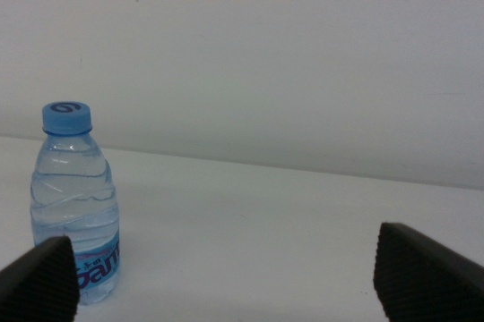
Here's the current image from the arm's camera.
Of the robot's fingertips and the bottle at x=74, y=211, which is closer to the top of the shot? The bottle at x=74, y=211 is closer to the top edge than the robot's fingertips.
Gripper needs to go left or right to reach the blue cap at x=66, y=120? My answer: left.
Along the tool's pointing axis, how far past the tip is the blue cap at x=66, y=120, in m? The blue cap at x=66, y=120 is 0.160 m ahead.
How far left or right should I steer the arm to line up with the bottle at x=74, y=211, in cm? Close to 10.4 cm to the left.
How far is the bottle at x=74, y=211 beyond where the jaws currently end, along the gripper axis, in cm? Around 16.0 cm to go.
